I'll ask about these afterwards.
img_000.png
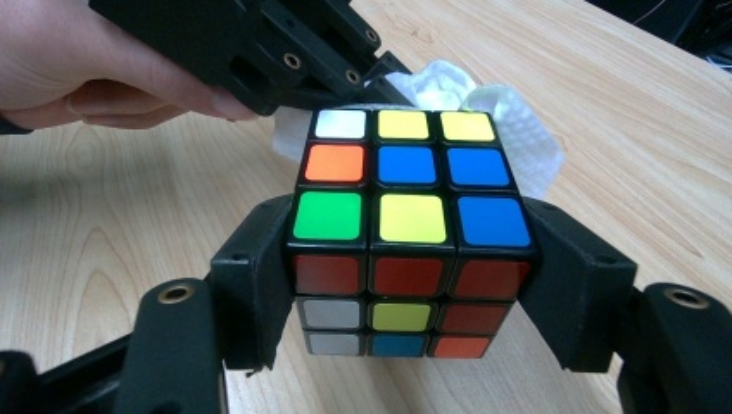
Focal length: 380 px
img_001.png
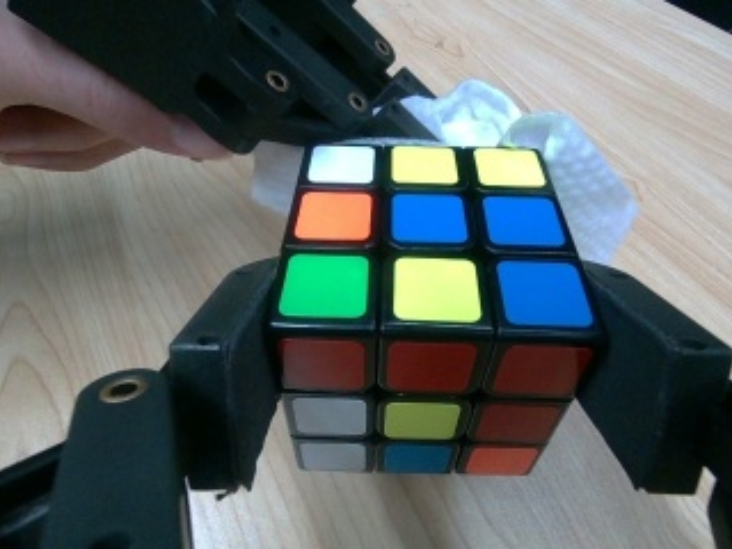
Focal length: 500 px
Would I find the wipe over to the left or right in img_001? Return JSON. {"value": "right"}
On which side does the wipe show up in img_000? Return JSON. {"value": "right"}
